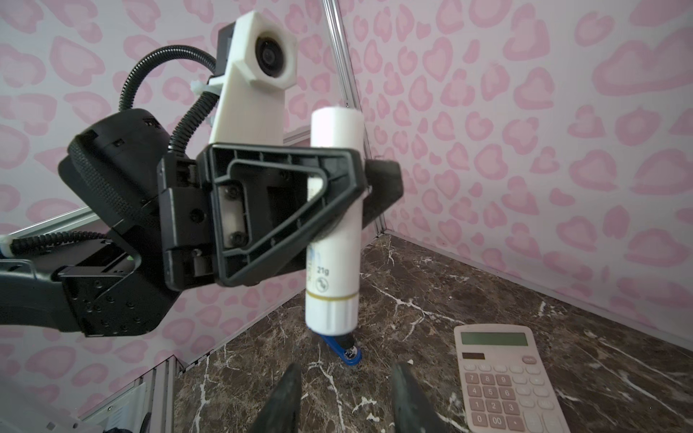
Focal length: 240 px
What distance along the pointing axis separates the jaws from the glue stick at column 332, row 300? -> 0.5 in
